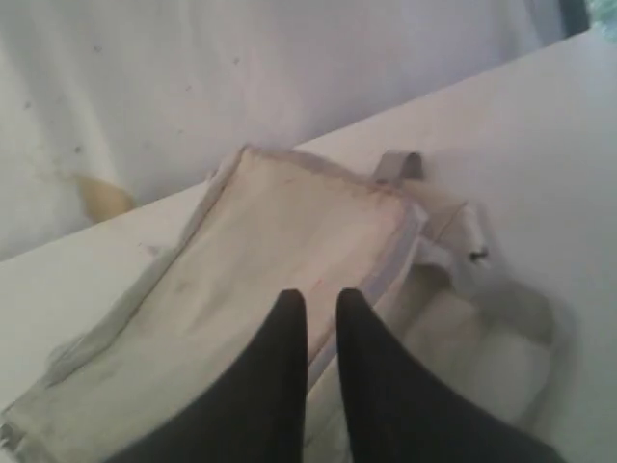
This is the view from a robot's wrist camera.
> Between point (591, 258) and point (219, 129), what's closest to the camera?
Point (591, 258) is closer.
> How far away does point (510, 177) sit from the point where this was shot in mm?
Roughly 518 millimeters.
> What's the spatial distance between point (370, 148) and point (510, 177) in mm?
approx 220 millimeters
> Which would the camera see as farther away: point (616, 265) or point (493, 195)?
Farther: point (493, 195)
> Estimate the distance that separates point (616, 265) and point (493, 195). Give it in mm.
Roughly 146 millimeters in a straight line.
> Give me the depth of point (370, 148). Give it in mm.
Estimated at 689 millimeters.
